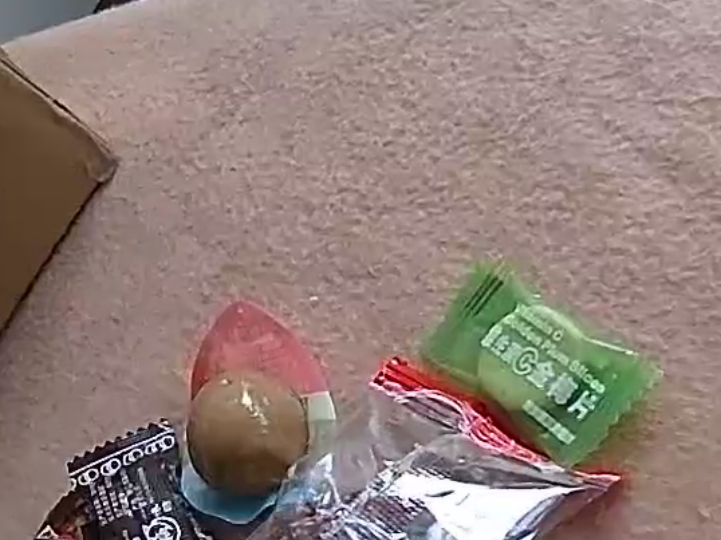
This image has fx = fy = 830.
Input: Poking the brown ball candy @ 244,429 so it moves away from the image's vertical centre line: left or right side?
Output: right
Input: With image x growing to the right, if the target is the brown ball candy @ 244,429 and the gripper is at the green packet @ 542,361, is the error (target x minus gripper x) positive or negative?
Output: negative
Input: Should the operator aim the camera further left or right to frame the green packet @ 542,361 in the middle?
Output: right
